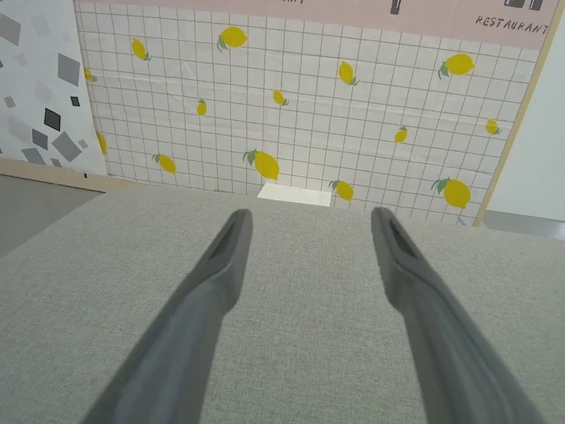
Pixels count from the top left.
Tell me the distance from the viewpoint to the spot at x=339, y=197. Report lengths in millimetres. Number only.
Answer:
992
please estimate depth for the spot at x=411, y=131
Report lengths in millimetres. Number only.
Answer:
846
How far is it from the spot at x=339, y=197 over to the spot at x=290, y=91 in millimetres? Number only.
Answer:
364
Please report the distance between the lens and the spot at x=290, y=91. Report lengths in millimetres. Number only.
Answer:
857
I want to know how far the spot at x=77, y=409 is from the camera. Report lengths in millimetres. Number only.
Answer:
204
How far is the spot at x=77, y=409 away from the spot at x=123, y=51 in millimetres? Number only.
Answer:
970
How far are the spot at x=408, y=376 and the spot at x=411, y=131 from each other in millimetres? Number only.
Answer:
764
